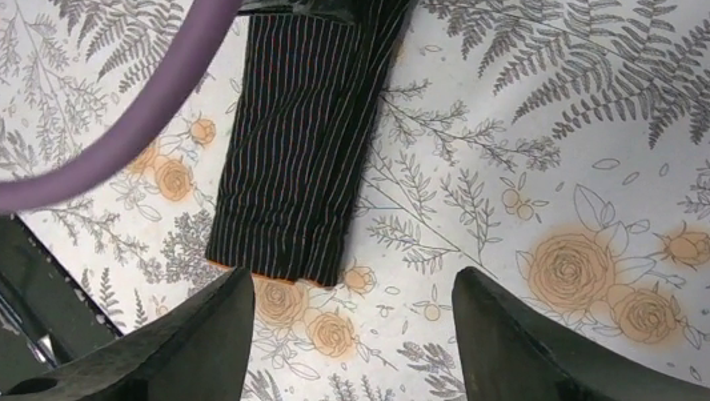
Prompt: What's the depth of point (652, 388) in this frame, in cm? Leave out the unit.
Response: 7.0

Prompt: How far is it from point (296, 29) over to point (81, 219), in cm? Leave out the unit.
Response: 21.6

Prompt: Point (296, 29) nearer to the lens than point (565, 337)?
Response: no

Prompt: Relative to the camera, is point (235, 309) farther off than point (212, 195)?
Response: no

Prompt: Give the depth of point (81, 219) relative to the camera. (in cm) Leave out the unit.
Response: 41.7

